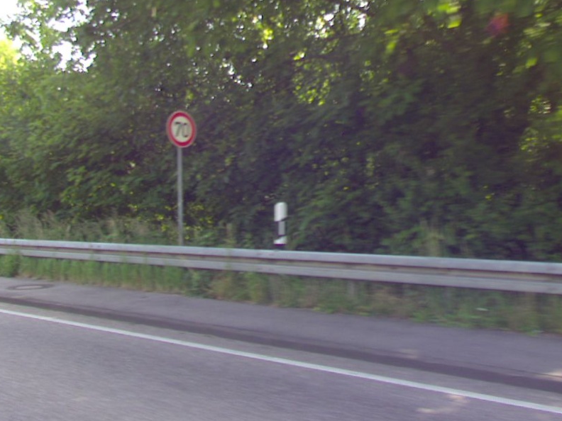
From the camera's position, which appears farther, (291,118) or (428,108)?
(291,118)

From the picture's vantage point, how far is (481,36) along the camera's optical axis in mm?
8889

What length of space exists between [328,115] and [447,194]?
196 cm

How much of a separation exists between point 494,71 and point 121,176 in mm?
9159

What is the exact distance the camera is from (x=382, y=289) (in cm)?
888

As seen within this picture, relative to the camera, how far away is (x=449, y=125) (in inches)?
356

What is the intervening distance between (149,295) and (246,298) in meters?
1.72

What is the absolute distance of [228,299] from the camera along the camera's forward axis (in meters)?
9.90

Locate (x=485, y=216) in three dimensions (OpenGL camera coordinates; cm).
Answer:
(259, -7, -902)

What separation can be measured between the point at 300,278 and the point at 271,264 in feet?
1.63

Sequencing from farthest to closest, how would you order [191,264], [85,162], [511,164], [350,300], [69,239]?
1. [85,162]
2. [69,239]
3. [191,264]
4. [511,164]
5. [350,300]

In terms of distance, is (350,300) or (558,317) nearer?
(558,317)

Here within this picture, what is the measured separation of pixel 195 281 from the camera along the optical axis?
34.0 feet

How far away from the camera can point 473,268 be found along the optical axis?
7.77 meters

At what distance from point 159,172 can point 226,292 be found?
6730 mm

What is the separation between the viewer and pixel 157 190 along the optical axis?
13805 millimetres

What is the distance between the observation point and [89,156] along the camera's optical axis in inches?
626

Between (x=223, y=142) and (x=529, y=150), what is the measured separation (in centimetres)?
535

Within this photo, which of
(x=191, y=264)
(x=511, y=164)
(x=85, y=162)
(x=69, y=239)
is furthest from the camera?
(x=85, y=162)

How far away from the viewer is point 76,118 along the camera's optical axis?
48.8ft

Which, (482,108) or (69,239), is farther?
(69,239)

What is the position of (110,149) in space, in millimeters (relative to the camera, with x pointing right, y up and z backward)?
(-3508, 1226, -14440)

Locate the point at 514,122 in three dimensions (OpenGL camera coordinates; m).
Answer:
(3.27, 1.19, -9.95)
